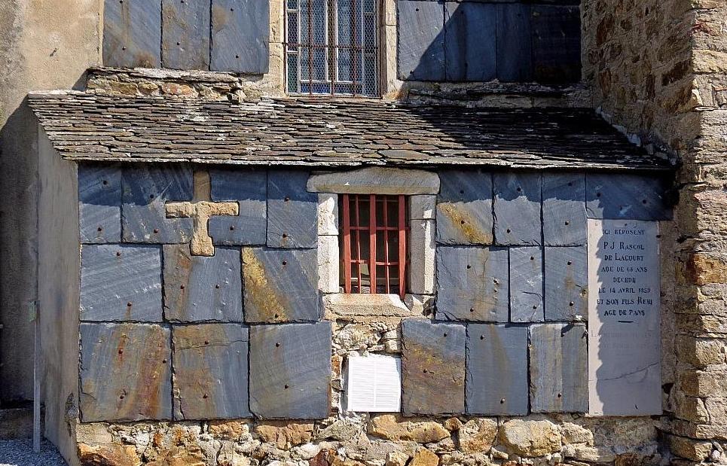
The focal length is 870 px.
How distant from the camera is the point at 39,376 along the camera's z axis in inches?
281

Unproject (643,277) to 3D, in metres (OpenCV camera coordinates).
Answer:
(2.24, 0.36, 7.00)

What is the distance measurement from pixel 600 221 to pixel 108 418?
13.3 ft

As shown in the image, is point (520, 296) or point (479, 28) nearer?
point (520, 296)

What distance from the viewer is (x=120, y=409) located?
6.37 meters

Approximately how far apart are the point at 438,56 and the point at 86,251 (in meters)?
3.72

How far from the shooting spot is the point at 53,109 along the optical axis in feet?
23.0

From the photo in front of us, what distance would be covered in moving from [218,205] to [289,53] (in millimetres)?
2161

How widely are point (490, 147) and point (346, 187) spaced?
1.22 metres

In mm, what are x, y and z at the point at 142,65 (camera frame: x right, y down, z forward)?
(-1931, -1458, 7629)

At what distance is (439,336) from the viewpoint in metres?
6.74

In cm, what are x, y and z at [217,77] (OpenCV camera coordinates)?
(-129, -137, 770)

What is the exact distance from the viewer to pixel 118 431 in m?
6.40

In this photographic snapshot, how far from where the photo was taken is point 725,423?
21.7 ft

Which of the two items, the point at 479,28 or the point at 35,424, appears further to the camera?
the point at 479,28

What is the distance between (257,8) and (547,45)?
276cm

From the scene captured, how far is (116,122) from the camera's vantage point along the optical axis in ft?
22.6

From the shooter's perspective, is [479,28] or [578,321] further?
[479,28]

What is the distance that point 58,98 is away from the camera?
7262mm

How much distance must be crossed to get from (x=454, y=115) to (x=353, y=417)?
9.23 feet

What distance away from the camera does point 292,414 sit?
259 inches
